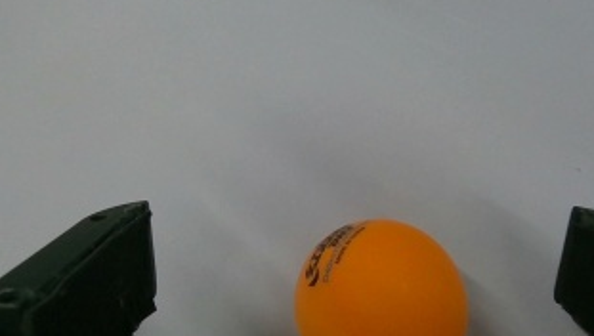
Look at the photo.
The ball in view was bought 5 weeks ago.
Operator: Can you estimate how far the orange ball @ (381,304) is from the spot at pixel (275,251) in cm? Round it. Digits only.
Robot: 5
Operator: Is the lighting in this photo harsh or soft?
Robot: The lighting is soft and rather dim.
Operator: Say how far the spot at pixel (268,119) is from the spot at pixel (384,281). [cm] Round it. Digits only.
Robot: 9
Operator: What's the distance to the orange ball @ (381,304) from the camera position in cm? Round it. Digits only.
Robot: 8
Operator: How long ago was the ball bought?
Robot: The ball was bought 5 weeks ago.
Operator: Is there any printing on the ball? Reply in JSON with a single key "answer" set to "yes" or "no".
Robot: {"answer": "yes"}
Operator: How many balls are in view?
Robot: Just one
